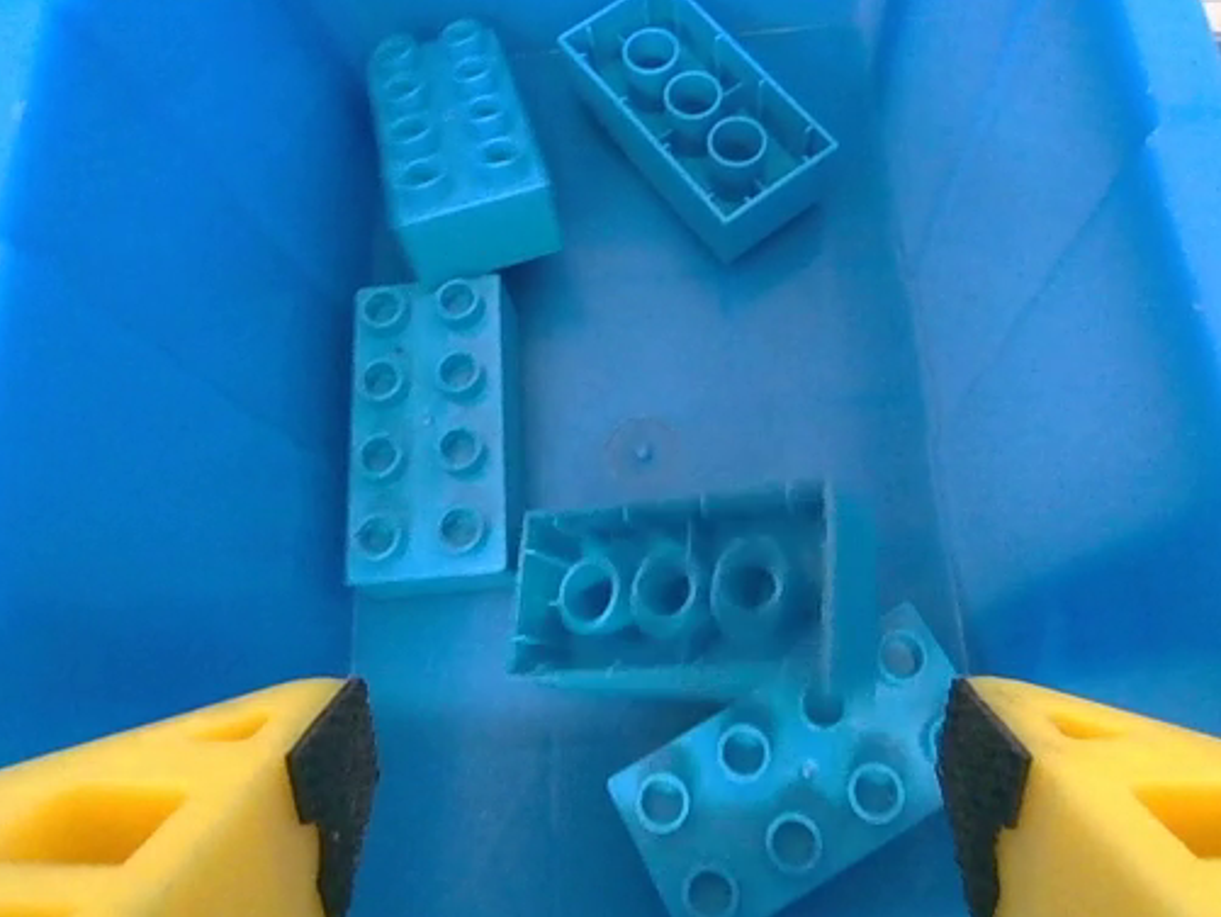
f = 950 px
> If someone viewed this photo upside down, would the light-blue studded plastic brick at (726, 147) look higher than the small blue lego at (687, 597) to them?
no
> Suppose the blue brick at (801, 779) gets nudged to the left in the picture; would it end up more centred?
yes
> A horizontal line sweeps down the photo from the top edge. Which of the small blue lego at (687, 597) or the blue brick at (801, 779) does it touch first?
the small blue lego
